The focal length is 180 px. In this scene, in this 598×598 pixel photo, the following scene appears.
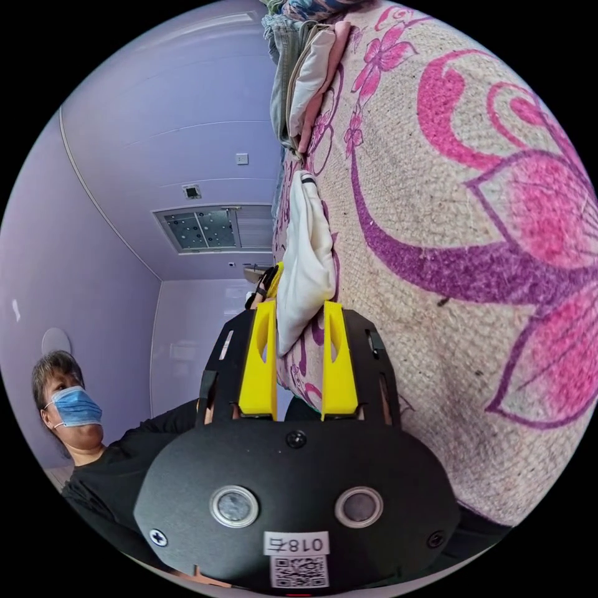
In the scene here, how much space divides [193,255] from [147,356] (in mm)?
2093

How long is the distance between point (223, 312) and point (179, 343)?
1040 mm

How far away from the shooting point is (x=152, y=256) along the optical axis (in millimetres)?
2351

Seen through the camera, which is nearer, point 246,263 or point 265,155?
point 265,155

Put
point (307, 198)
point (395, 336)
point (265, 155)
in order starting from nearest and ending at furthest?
point (395, 336) < point (307, 198) < point (265, 155)

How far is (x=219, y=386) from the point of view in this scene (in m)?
0.07

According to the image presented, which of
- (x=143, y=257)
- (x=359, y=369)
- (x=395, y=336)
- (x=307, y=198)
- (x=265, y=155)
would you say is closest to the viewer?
(x=359, y=369)

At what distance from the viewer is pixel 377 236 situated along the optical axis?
0.12m

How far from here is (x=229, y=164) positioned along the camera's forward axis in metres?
1.23

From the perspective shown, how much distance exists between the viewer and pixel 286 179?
653 mm

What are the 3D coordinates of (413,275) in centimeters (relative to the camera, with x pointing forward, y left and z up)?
(8.1, -6.2, 1.6)

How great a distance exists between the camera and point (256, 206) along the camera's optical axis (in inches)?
70.42

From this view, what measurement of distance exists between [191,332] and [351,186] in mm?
3451

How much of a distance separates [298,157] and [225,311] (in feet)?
10.20

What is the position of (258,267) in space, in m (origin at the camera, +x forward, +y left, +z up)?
(2.841, 0.654, 0.616)

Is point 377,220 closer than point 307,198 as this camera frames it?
Yes

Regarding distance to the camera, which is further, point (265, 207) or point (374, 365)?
point (265, 207)

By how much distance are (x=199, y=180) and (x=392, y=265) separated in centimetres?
201.8

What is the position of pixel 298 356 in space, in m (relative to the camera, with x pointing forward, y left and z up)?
(0.379, -0.002, -0.114)

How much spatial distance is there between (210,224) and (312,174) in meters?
2.19

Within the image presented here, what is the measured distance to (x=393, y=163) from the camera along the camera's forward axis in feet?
0.28

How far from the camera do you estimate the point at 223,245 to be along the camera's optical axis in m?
2.41

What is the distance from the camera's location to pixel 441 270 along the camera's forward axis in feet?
0.20
